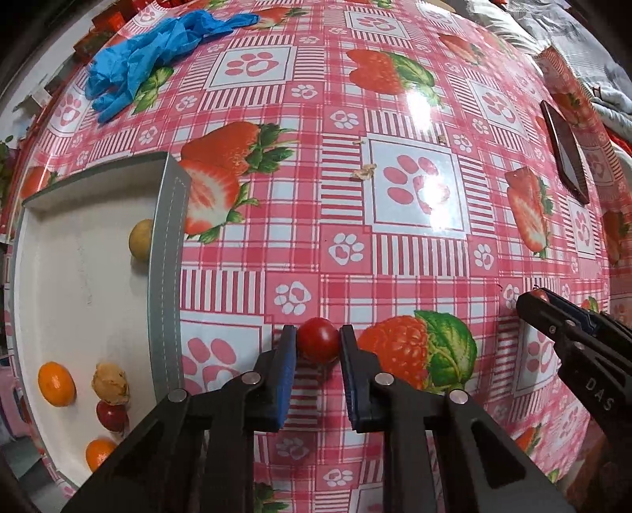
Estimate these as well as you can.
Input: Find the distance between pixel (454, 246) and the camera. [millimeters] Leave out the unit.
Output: 141
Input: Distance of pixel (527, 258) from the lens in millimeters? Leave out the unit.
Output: 144
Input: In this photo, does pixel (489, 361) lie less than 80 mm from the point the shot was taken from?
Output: Nope
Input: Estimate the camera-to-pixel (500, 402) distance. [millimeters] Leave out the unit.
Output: 129
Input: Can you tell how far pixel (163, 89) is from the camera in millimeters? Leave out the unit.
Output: 147
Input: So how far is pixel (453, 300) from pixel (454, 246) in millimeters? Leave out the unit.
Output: 35
